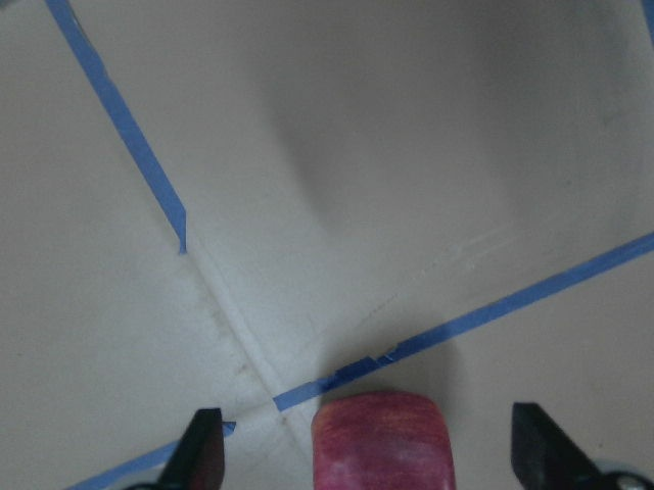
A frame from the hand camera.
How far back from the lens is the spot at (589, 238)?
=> about 239 mm
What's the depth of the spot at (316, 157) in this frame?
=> about 226 mm
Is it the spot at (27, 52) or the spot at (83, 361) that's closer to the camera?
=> the spot at (27, 52)
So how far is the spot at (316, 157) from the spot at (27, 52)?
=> about 138 mm
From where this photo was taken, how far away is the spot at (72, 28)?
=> about 209 mm
